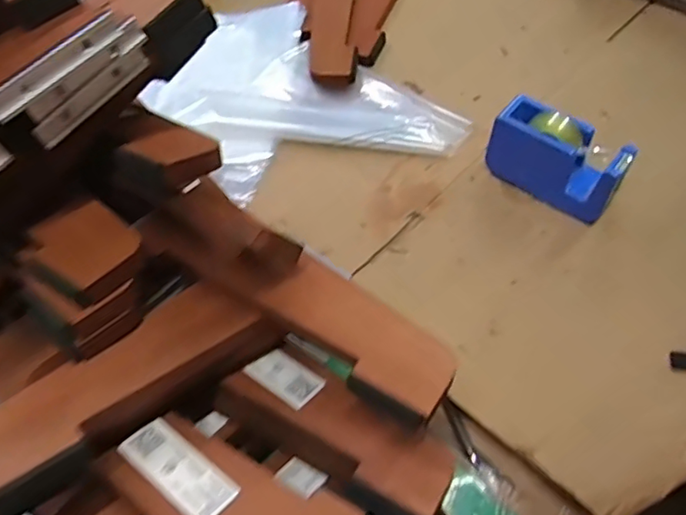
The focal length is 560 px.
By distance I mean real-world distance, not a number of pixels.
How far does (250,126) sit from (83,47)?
1.160 ft

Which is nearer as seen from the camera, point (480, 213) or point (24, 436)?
point (24, 436)

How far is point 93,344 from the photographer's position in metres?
0.346

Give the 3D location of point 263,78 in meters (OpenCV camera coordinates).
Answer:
(-0.100, -0.227, 0.724)

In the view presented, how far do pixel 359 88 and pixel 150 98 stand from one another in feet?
0.861

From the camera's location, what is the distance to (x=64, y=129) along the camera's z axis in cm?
33.2

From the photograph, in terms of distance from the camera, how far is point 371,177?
615mm

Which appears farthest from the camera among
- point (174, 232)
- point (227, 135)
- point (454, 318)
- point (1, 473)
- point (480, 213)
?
point (227, 135)

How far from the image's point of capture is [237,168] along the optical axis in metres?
0.643

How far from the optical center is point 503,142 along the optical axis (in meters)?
0.561

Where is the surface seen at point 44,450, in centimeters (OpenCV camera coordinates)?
(-15.8, 10.2, 30.1)

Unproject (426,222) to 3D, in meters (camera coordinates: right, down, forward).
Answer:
(0.086, -0.036, 0.578)

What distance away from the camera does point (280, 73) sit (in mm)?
723

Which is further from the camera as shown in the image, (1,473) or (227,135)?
(227,135)

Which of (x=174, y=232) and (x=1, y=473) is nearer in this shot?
(x=1, y=473)

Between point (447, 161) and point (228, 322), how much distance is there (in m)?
0.345

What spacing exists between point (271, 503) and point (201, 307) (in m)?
0.134

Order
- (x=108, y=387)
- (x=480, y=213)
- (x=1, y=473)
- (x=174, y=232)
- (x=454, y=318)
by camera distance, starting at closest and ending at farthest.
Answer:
1. (x=1, y=473)
2. (x=108, y=387)
3. (x=174, y=232)
4. (x=454, y=318)
5. (x=480, y=213)

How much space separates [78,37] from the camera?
11.99 inches

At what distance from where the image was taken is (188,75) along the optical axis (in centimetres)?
73.2

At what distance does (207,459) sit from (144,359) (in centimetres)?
7.3

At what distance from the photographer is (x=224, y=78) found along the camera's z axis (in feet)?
2.393

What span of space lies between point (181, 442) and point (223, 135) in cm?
39.6
